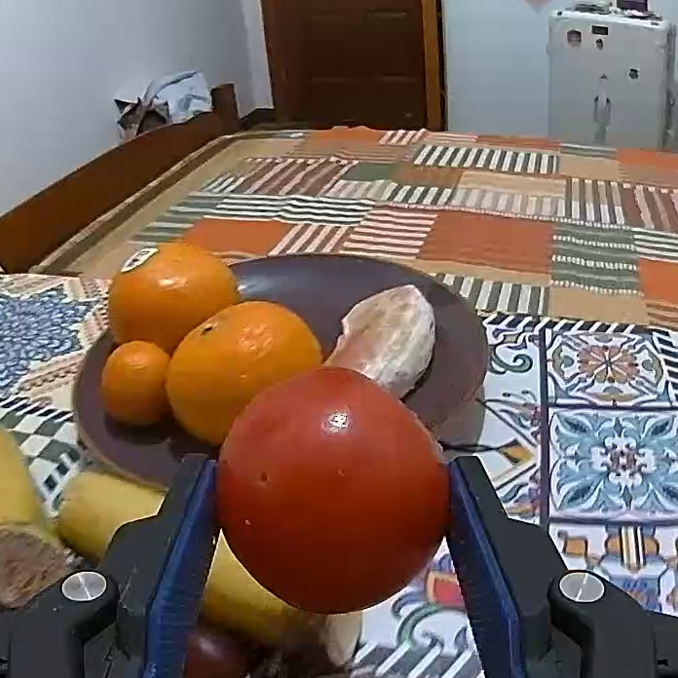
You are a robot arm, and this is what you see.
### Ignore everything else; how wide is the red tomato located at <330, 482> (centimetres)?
4.6 centimetres

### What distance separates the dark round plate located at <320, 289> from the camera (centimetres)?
34.7 centimetres

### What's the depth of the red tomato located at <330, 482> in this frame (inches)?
4.0 inches

